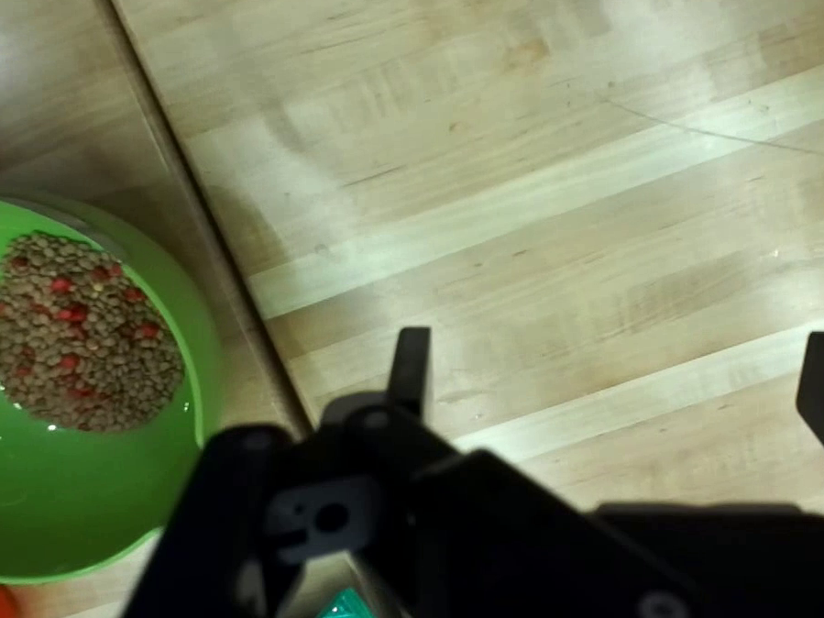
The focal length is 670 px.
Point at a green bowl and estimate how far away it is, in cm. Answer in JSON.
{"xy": [67, 491], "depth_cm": 36.4}
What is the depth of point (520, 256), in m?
0.369
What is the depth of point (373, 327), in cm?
37.9
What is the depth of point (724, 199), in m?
0.363
